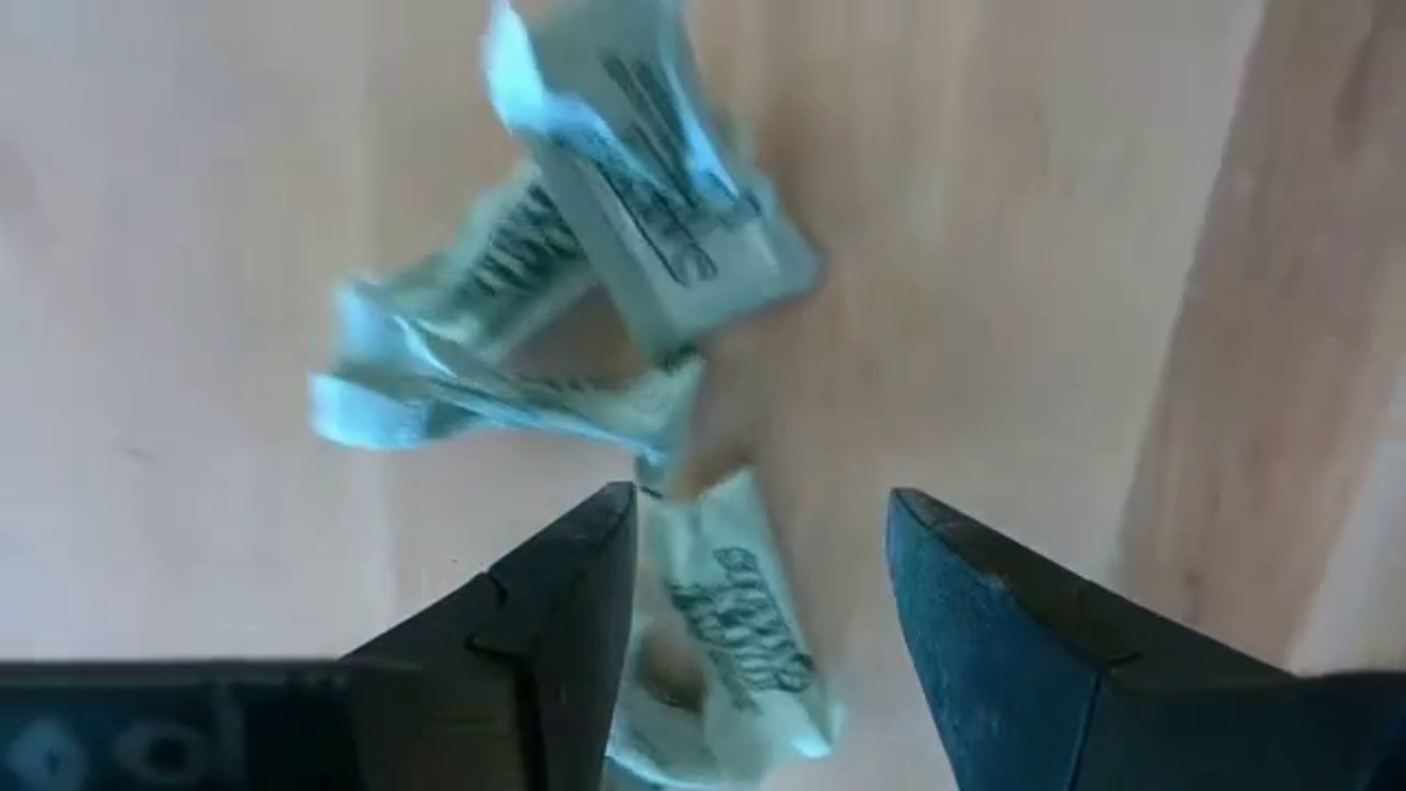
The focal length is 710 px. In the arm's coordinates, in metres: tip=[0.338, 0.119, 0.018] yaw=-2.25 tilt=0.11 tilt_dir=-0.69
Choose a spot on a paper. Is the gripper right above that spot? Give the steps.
Paper: pixel (699, 253)
Going straight down, the gripper lands at: (765, 488)
Gap right in the image: about -0.011 m
Gap up in the image: about 0.040 m
Image right, in the arm's axes = (cos(yaw), sin(yaw)) = (cos(-2.25), sin(-2.25)) = (-0.628, -0.778)
Image up, in the arm's axes = (-sin(yaw), cos(yaw)) = (0.778, -0.628)
Move = gap right * image right + gap up * image up = -0.011 * (-0.628, -0.778) + 0.040 * (0.778, -0.628) = (0.038, -0.017) m
Goal = tip + move = (0.338, 0.119) + (0.038, -0.017) = (0.376, 0.102) m
Distance to move = sqrt(0.038^2 + (-0.017)^2) = 0.042 m
Lined up (within 0.02 m)? 0.042 >= 0.02, so no
